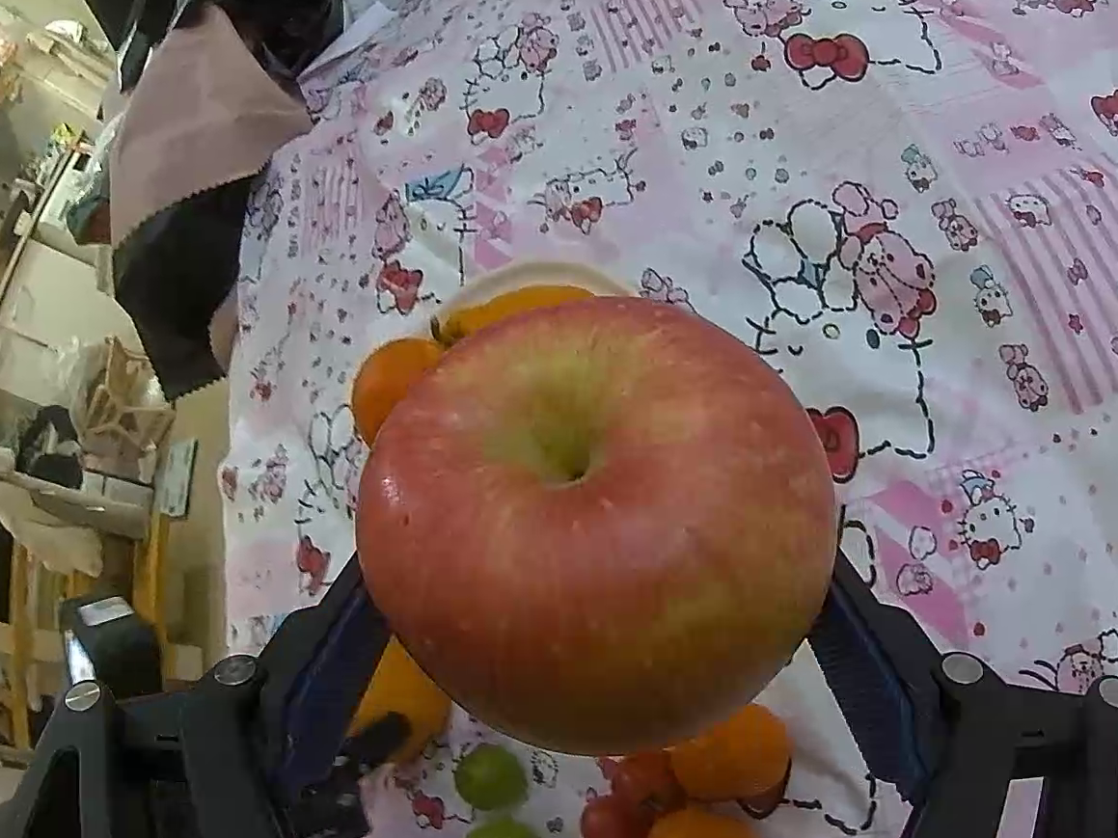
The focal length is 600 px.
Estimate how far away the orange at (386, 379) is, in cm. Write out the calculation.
True span ≈ 5.7 cm
Edges: (354, 421), (420, 337)
Span in the image = √((420 - 354)² + (421 - 337)²) = 107 px
Distance = focal length · true span / span in the image = 600 · 5.7 / 107 = 32.0 cm
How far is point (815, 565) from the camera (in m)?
0.08
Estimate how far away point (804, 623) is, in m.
0.09
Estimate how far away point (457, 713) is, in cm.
27.5
